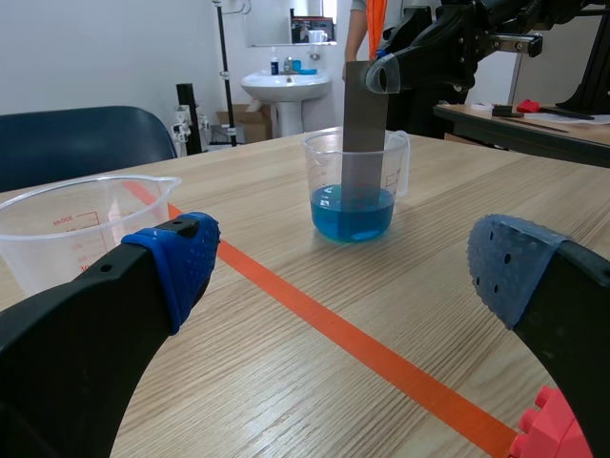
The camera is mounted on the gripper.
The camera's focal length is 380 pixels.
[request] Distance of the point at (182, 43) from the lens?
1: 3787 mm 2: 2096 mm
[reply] 2
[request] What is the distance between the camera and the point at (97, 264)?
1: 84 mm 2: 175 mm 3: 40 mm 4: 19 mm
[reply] 1
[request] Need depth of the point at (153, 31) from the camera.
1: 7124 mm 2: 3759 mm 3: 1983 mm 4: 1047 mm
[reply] 3
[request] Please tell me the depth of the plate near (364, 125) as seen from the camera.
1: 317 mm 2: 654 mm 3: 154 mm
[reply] 1
